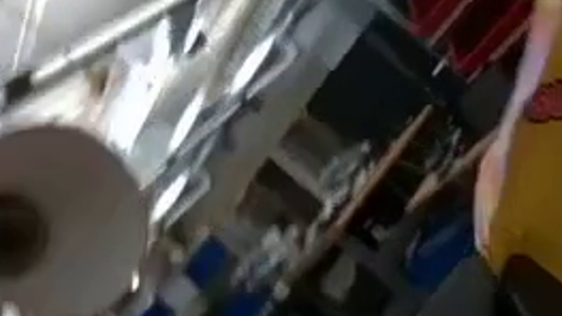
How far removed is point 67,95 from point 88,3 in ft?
1.922

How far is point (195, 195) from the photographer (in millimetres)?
5013

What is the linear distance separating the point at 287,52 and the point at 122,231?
4.669 m

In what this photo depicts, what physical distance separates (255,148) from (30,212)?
14.926 feet

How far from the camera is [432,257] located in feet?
11.550

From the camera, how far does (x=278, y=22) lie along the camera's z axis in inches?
204.45

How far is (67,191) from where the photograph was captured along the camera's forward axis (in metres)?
0.526

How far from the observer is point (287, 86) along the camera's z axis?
5012 mm

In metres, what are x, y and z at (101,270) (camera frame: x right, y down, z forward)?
(-0.115, 0.075, 0.495)

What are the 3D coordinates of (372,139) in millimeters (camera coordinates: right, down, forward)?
(575, -112, 4274)

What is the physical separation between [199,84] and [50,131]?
4.579 meters

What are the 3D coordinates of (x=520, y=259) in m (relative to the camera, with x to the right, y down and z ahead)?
(0.035, 0.015, 0.098)

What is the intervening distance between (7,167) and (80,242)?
73mm

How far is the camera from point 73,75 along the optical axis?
14.888 ft

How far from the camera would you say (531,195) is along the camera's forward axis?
0.099 metres

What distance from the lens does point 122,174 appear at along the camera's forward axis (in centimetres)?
53.9

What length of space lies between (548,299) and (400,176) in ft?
12.385

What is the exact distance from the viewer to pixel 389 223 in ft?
12.329
